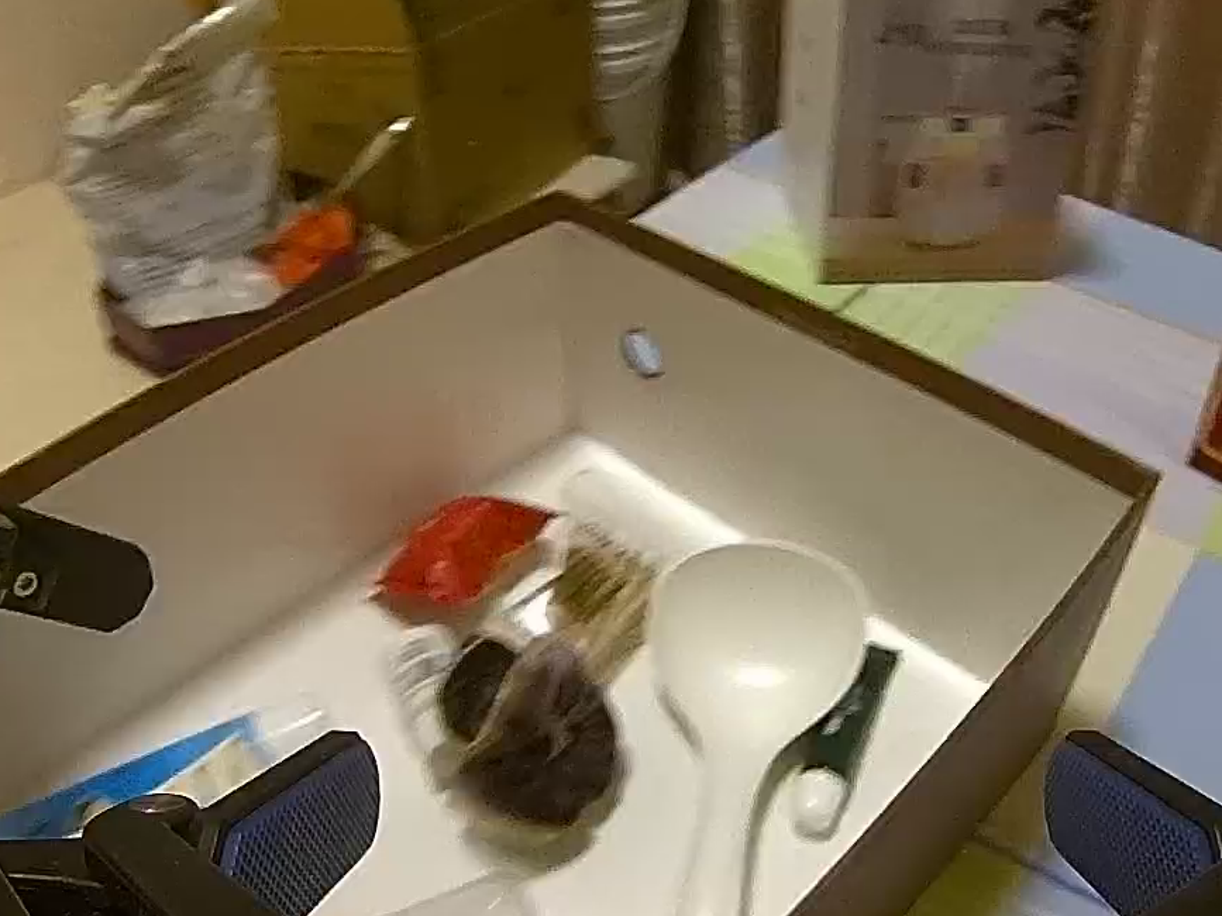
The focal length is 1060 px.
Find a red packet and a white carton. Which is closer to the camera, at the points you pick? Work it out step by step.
Red packet: pixel (464, 547), depth ≈ 37.9 cm
White carton: pixel (937, 104), depth ≈ 49.9 cm
Comparison: 37.9 < 49.9
Answer: red packet
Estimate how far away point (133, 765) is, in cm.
30.9
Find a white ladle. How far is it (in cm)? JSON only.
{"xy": [754, 639], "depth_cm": 36.0}
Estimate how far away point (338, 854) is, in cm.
10.9
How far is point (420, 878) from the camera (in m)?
0.309
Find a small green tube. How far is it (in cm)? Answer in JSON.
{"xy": [846, 737], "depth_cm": 34.0}
